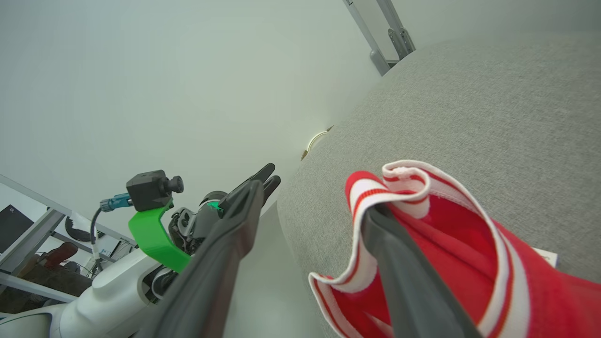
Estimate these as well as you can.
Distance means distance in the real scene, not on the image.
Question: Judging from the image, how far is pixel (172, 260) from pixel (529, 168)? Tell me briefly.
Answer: Around 0.377 metres, point to point.

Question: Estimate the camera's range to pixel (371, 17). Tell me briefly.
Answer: 0.759 metres, roughly.

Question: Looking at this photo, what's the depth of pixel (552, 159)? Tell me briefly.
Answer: Around 0.217 metres.

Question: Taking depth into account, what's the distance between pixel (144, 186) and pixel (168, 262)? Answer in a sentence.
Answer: I'd say 0.088 metres.

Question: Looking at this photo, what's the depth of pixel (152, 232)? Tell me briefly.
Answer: About 0.236 metres.

